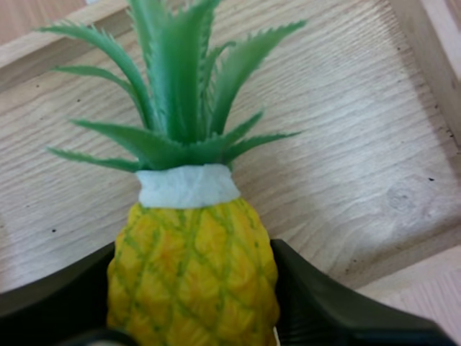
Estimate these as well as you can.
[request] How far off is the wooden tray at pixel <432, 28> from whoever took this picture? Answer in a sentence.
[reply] The distance between the lens and the wooden tray at pixel <432, 28> is 0.111 m.
